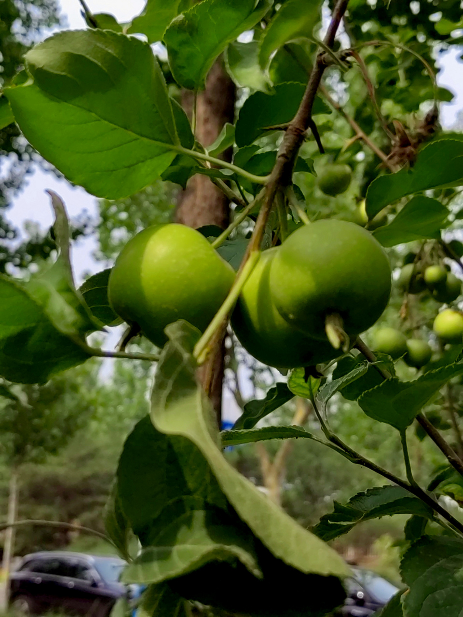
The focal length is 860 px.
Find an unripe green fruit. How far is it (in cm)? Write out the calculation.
Position in the image: (169, 279)
Endpoints: (108, 297), (230, 266)
Size in the image = sqrt((230 - 108)**2 + (297 - 266)**2) = 126 px
Real size ~ 4.3 cm
Depth = focal length * real size / size in the image = 860 * 4.3 / 126 = 29.3 cm
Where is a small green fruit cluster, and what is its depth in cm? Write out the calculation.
Position in the image: (312, 293)
Endpoints: (245, 347), (376, 241)
Size in the image = sqrt((376 - 245)**2 + (347 - 241)**2) = 169 px
Real size ~ 5.7 cm
Depth = focal length * real size / size in the image = 860 * 5.7 / 169 = 29.0 cm
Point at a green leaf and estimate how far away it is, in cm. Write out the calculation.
Position in the image: (238, 489)
Endpoints: (160, 358), (323, 575)
Size in the image = sqrt((323 - 160)**2 + (575 - 358)**2) = 271 px
Real size ~ 7.0 cm
Depth = focal length * real size / size in the image = 860 * 7.0 / 271 = 22.2 cm
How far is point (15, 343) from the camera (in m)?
0.297
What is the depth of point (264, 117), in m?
0.426
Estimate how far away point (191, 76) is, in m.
0.387
